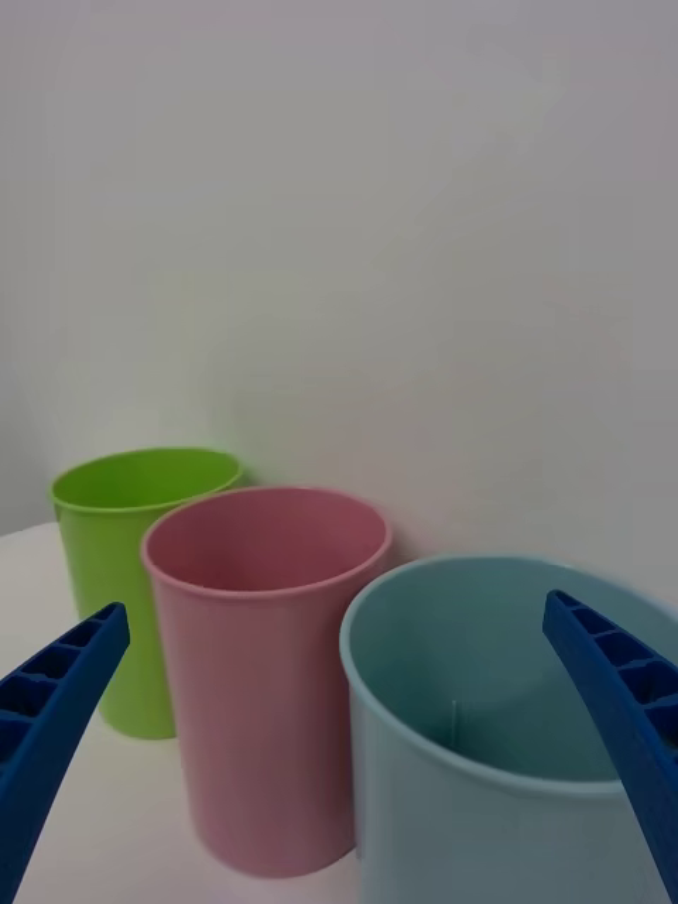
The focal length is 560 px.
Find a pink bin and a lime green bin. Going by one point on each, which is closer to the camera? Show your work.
Pink bin: pixel (250, 613), depth ≈ 30.2 cm
Lime green bin: pixel (102, 519), depth ≈ 42.1 cm
Comparison: 30.2 < 42.1
Closer to the camera: pink bin
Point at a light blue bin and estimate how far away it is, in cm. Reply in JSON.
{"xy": [424, 675], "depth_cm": 34.4}
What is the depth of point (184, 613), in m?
0.319
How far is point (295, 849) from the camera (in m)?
0.364
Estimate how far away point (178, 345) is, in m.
0.589
